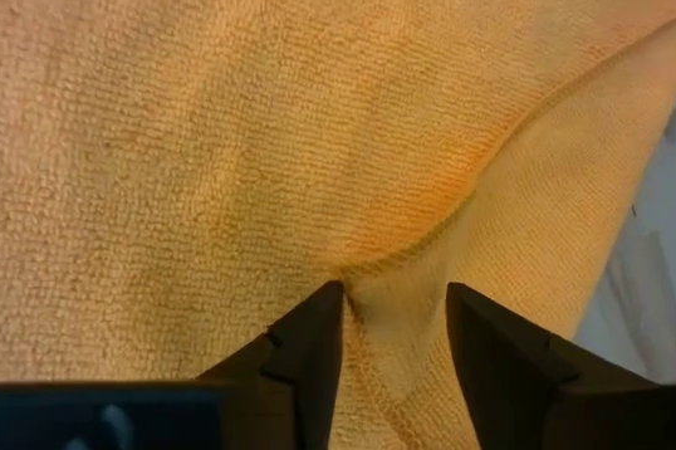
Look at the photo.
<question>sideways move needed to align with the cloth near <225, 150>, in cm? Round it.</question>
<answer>left 4 cm</answer>
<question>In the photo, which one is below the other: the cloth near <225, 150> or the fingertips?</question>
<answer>the fingertips</answer>
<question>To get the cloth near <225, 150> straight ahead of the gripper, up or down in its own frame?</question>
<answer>up</answer>
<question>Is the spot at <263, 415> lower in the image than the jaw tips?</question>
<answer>yes</answer>
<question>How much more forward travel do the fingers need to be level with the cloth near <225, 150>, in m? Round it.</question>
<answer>0.01 m</answer>
